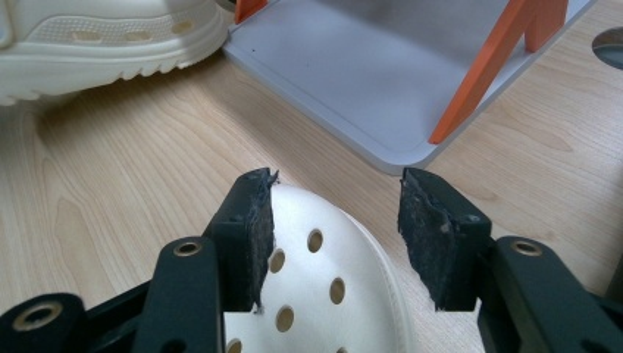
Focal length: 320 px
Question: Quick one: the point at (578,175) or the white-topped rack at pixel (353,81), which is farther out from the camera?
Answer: The white-topped rack at pixel (353,81)

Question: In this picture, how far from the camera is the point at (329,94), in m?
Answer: 0.247 metres

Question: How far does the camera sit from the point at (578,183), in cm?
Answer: 18.5 centimetres

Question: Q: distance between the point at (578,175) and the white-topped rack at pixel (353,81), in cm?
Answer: 15.7 centimetres

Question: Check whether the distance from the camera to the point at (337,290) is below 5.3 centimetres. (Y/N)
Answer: N

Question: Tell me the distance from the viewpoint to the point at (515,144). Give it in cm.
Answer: 20.6 centimetres

